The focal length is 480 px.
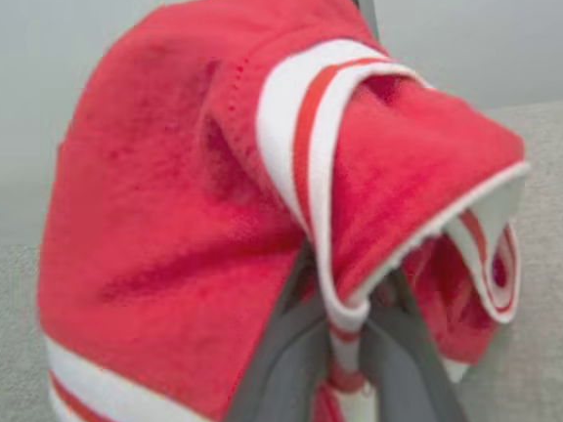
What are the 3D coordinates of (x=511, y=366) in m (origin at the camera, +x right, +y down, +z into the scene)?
(0.079, 0.054, 0.155)

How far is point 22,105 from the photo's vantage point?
30.30 inches

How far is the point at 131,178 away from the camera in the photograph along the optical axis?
11.4 cm

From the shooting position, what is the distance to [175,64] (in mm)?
109

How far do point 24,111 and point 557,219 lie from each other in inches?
30.78

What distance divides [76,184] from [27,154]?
31.59 inches

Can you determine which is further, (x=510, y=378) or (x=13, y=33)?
(x=13, y=33)

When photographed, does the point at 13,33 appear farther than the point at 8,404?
Yes

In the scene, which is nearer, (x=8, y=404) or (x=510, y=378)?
(x=510, y=378)

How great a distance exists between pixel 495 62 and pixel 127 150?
0.556 meters

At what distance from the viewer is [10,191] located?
44.1 cm

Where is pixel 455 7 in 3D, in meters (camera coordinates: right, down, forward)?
(0.200, -0.237, 0.529)

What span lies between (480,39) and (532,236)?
422 millimetres

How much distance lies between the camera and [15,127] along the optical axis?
2.615 ft

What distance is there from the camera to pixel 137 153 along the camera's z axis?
11.2cm

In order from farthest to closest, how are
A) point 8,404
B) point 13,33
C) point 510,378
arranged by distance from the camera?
point 13,33 > point 8,404 > point 510,378

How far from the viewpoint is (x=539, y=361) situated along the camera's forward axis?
0.154 meters

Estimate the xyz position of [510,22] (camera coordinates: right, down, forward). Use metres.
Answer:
(0.265, -0.221, 0.523)

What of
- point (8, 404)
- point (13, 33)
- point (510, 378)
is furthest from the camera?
point (13, 33)

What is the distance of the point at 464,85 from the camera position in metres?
0.578

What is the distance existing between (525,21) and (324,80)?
54.3cm

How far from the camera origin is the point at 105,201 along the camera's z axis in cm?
11.4

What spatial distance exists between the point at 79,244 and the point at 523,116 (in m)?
0.294
